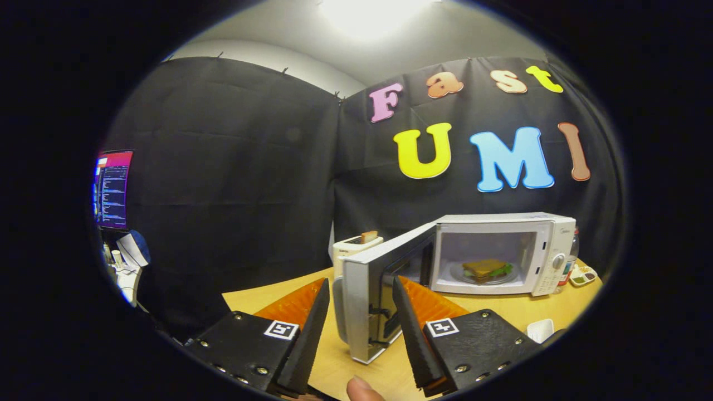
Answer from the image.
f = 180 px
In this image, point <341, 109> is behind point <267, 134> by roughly 382 millimetres.
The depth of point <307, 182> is 1041 millimetres.
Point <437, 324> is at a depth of 67 millimetres.
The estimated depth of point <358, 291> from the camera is 144 millimetres.
